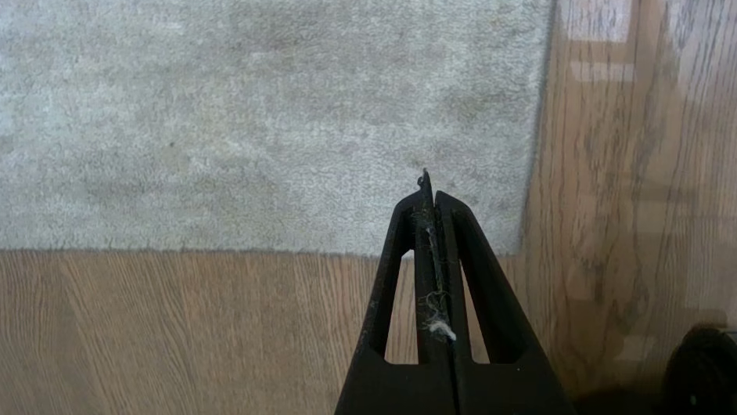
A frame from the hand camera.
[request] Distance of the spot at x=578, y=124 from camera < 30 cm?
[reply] no
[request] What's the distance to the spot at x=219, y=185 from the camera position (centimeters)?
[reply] 49.1 cm
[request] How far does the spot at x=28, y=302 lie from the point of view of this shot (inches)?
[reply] 23.0 in
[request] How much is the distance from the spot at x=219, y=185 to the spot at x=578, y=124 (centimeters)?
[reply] 34.1 cm
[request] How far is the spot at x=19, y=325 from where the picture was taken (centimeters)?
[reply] 59.8 cm
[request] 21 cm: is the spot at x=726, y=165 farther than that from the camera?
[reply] yes
